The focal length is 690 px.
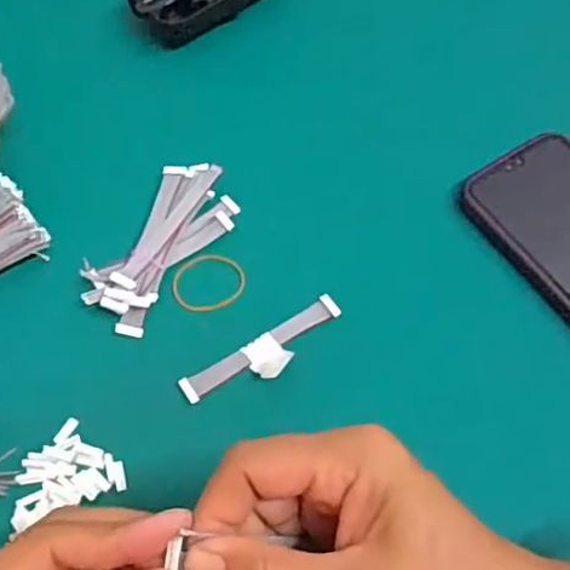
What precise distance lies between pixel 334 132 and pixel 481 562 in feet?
1.130

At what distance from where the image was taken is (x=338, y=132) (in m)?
0.496

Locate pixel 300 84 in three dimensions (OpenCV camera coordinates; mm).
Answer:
(11, -143, 495)

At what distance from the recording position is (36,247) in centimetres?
36.3

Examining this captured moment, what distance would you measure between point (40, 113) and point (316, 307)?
0.839 ft

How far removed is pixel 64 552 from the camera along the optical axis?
0.212 meters

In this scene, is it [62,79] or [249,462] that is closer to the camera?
[249,462]

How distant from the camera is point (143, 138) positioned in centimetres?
50.3

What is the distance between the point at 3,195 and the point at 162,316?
0.326ft

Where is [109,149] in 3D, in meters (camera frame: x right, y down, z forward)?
(-0.126, -0.097, 0.499)

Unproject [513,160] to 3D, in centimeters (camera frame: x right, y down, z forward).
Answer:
(13.1, -7.1, 39.6)

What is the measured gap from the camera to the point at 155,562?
0.730ft

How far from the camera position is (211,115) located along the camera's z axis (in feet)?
1.657

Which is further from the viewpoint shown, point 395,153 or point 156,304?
point 395,153

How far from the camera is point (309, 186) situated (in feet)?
1.656

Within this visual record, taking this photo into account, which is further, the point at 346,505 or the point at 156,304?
the point at 156,304

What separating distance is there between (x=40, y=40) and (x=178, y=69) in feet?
0.310

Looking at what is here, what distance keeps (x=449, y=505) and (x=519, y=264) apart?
0.602 feet

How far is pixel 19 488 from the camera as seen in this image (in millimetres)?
315

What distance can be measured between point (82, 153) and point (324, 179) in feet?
0.569

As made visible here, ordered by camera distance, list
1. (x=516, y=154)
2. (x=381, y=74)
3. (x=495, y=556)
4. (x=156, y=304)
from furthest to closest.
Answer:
(x=381, y=74)
(x=516, y=154)
(x=156, y=304)
(x=495, y=556)

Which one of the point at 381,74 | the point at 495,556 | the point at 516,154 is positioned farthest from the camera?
the point at 381,74

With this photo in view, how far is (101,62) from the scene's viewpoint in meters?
0.490
